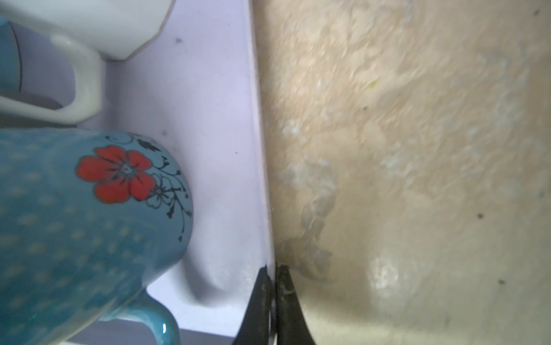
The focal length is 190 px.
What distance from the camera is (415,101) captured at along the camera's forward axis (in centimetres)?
8.2

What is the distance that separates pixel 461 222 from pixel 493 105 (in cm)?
4.6

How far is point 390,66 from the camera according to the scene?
83 mm

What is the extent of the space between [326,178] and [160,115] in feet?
0.31

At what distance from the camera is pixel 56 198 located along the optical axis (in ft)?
0.20

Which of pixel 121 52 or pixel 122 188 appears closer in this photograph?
pixel 122 188

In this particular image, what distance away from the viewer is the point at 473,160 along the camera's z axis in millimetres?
79

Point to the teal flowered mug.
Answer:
(75, 223)

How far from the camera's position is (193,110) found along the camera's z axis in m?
0.10

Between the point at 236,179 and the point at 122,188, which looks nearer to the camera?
the point at 122,188

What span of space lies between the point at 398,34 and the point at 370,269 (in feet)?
0.32

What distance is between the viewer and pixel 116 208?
0.236ft

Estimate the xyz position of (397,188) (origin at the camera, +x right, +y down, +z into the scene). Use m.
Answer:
(0.056, 0.008, 0.086)

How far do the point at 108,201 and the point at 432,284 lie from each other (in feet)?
0.45

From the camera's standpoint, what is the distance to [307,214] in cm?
9.7

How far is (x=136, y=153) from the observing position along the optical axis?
0.09 m

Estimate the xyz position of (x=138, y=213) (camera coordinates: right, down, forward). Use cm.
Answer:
(-5.4, 1.7, 7.9)
